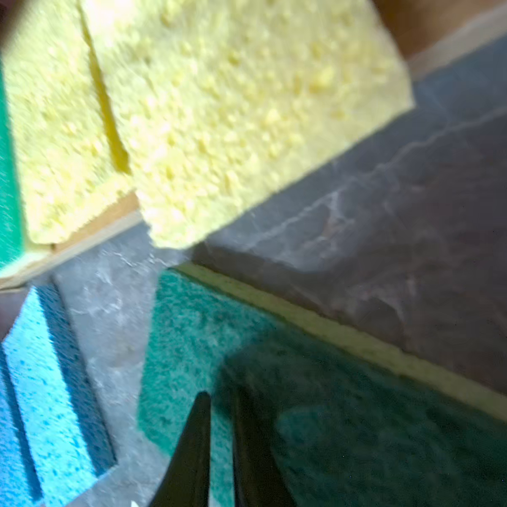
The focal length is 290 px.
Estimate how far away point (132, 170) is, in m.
0.098
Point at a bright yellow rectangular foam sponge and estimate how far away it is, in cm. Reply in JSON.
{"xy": [246, 88], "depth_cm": 7.2}
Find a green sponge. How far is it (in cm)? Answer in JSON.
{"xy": [390, 432], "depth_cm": 7.1}
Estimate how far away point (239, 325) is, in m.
0.097
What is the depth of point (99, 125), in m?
0.109
